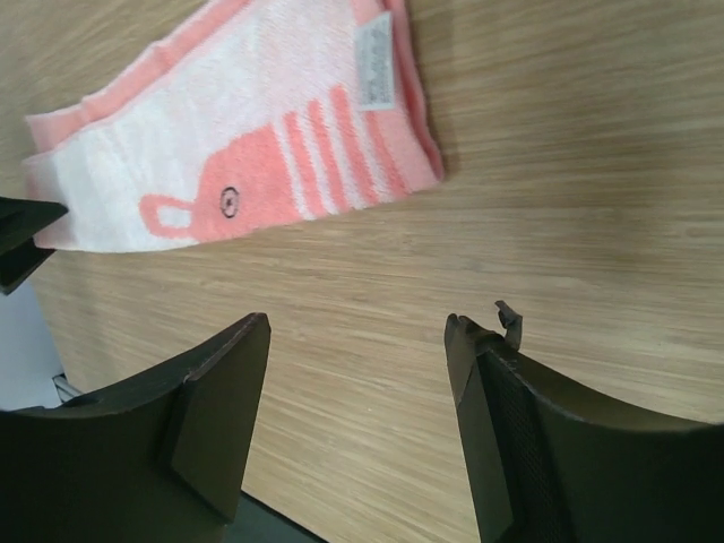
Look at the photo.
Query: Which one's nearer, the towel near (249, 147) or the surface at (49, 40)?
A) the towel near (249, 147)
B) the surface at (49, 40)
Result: A)
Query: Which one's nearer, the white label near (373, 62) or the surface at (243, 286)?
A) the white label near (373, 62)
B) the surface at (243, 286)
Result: A)
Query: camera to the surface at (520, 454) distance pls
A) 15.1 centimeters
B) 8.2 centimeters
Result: B)
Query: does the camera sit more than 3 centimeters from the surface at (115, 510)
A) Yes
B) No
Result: A)
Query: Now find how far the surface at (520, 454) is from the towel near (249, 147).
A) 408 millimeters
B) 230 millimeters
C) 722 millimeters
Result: B)
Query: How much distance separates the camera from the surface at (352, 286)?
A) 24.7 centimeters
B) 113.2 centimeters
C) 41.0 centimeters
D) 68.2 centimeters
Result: A)
